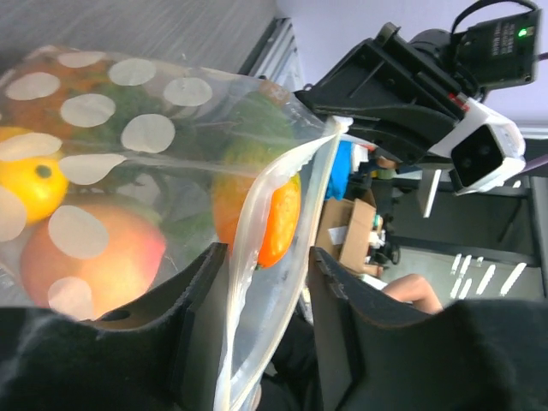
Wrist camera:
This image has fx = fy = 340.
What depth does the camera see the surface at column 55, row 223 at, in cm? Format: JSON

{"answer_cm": 16.7}

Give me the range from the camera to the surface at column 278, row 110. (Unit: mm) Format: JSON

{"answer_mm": 221}

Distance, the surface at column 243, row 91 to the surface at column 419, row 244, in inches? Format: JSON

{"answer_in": 170.7}

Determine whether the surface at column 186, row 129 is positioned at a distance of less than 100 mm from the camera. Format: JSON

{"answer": false}

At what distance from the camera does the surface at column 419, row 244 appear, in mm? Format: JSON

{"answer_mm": 4131}

